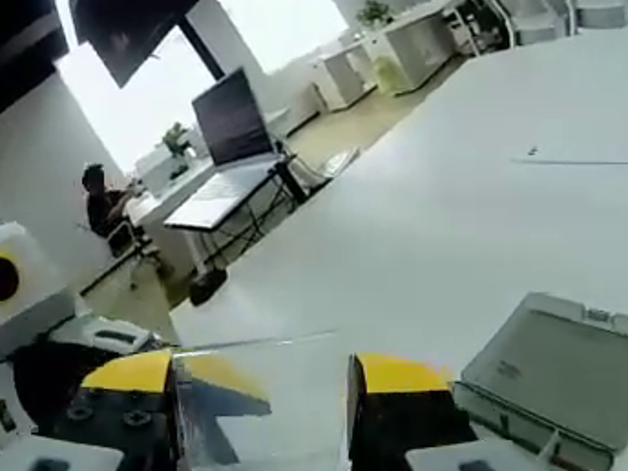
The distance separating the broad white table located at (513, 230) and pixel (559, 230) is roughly 7 cm.
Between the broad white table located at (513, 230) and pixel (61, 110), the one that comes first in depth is the broad white table located at (513, 230).
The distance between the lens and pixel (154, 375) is 9 cm.
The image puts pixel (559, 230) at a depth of 40 cm.
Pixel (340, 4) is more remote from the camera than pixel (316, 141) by 71 cm.
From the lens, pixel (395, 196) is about 71 cm away.
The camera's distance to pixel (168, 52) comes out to 385 cm.
